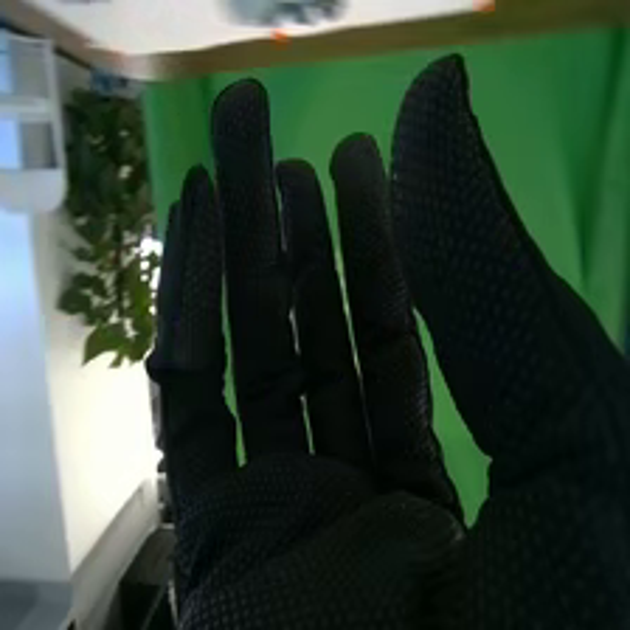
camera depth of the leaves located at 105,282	2.75 metres
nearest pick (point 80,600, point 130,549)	point 80,600
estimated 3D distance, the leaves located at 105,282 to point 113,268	0.10 metres
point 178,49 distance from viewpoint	0.26 metres
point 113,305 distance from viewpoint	2.80 metres
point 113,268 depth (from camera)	2.77 metres
